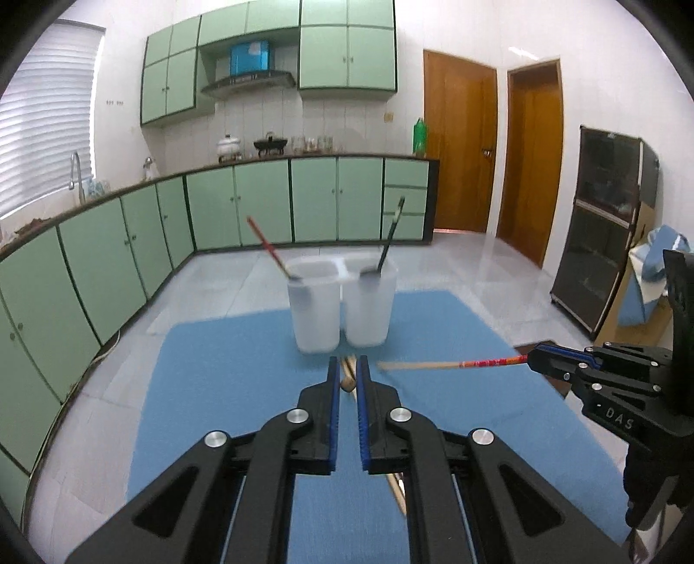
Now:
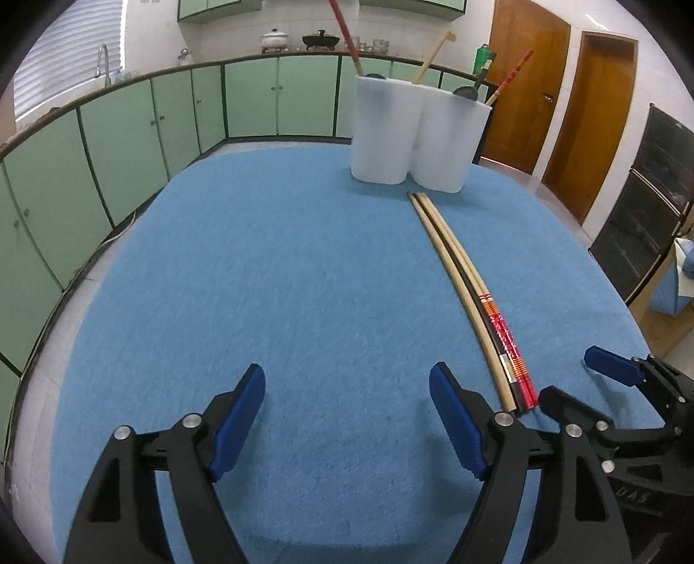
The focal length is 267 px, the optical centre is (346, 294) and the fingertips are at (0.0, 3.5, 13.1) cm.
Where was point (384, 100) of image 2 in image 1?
[308, 296]
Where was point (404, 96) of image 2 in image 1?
[322, 290]
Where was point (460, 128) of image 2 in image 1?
[373, 299]
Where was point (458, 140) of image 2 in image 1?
[374, 307]
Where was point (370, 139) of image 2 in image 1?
[304, 322]
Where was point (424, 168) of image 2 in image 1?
[353, 332]
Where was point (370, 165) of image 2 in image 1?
[309, 338]
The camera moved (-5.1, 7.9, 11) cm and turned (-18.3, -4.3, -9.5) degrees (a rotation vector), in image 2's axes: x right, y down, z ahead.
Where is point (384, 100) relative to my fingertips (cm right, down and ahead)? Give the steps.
Match in image 1: (308, 296)
Lens distortion: too large to triangulate
Estimated depth ≈ 20.2 cm
Right of the camera ≈ 3.5 cm
Down from the camera ≈ -18.5 cm
From the fingertips = (right, down, depth) - fingertips = (3.5, -18.5, 20.2) - (0.0, 3.5, 13.1) = (3.5, -22.0, 7.1) cm
Between the fingers? no
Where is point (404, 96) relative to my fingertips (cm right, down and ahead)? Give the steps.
Match in image 1: (322, 290)
Lens distortion: too large to triangulate
Estimated depth ≈ 19.8 cm
Right of the camera ≈ 5.5 cm
Down from the camera ≈ -18.9 cm
From the fingertips = (right, down, depth) - fingertips = (5.5, -18.9, 19.8) - (0.0, 3.5, 13.1) = (5.5, -22.4, 6.7) cm
Between the fingers? no
